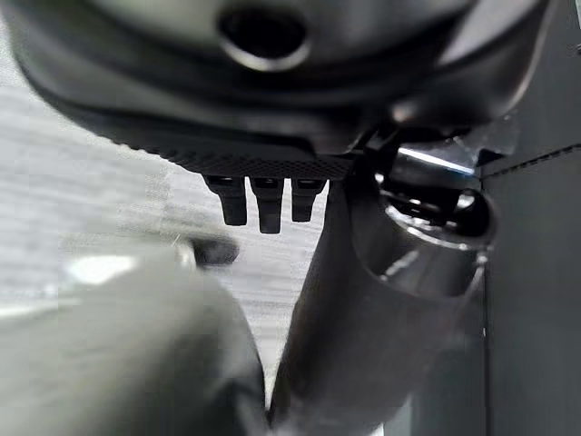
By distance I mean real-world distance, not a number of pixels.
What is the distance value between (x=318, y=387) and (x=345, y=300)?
3.4cm

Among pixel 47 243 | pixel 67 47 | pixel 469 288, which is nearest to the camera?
pixel 67 47

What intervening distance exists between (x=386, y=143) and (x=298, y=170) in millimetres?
29

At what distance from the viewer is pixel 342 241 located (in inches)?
2.70

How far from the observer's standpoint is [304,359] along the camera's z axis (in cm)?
8.6

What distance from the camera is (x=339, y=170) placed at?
78 mm

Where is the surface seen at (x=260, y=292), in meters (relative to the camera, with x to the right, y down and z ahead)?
(-0.095, 0.137, 0.595)

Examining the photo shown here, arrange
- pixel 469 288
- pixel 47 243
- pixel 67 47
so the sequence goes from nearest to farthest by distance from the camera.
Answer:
pixel 67 47, pixel 469 288, pixel 47 243

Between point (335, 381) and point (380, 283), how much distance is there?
0.037 m

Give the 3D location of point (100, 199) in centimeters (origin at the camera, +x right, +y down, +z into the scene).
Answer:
(-38.3, -5.5, 51.8)

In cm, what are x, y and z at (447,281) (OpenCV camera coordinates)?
(3.2, 1.2, 6.1)

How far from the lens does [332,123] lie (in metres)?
0.056

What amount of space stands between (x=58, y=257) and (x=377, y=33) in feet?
2.087

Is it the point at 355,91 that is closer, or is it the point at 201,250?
the point at 355,91

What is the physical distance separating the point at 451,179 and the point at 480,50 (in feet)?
0.085

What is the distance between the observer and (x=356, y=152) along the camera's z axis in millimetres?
67

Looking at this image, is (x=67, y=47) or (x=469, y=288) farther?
(x=469, y=288)

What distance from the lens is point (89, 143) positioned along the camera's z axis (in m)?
0.525

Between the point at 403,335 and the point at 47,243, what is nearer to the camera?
the point at 403,335

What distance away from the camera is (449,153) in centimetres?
6.0

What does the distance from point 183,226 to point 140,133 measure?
1.765 feet

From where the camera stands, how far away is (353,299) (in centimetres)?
6.9

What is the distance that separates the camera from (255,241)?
0.605m
